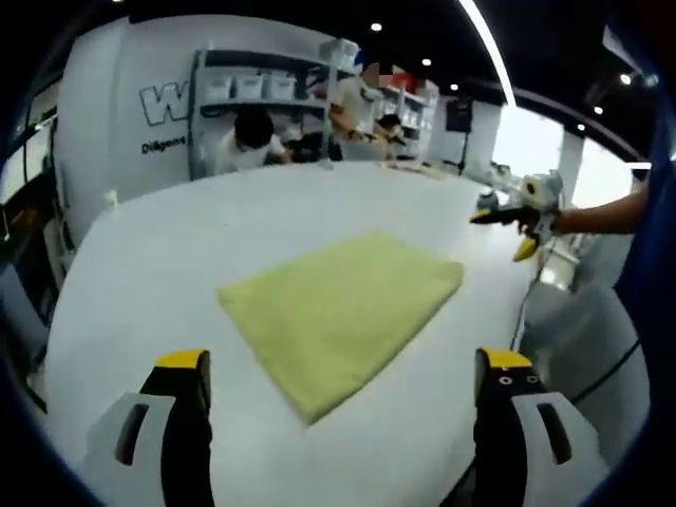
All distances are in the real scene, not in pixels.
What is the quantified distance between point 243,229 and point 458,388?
351mm

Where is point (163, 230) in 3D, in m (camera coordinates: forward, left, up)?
(0.317, 0.334, 0.045)

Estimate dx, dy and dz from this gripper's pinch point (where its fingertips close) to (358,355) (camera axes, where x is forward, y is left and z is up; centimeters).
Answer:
(6.0, -1.6, -3.8)

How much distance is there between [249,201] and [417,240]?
1.055 feet

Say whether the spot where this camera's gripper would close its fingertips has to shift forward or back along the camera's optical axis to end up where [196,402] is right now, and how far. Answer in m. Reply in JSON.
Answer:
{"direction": "back", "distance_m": 0.068}

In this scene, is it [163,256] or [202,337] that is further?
[163,256]

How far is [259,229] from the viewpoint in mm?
329

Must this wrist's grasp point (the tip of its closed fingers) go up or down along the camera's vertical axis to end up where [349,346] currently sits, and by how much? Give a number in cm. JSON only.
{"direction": "down", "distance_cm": 3.2}

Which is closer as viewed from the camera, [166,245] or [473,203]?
[166,245]

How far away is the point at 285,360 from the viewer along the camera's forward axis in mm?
174

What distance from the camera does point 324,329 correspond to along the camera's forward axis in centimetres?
20.4

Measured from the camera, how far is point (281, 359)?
17.4cm

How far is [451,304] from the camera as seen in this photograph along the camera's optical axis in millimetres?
236

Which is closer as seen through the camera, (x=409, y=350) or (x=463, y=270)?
(x=409, y=350)

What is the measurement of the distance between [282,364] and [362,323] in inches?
3.38

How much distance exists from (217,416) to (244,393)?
0.111ft

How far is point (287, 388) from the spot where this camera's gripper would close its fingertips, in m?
0.077

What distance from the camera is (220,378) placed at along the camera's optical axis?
0.493 ft

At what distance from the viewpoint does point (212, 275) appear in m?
0.246

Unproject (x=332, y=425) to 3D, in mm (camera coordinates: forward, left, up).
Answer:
(133, 9, -128)

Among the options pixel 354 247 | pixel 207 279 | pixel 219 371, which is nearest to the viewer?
pixel 219 371

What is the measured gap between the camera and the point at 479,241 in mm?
355

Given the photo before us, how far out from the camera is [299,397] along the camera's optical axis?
149 mm

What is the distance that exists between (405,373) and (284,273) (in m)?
0.171

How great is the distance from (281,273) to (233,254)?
0.082m

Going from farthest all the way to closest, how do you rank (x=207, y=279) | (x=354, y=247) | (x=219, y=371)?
1. (x=354, y=247)
2. (x=207, y=279)
3. (x=219, y=371)

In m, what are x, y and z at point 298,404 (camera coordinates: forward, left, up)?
(0.145, 0.035, -0.116)
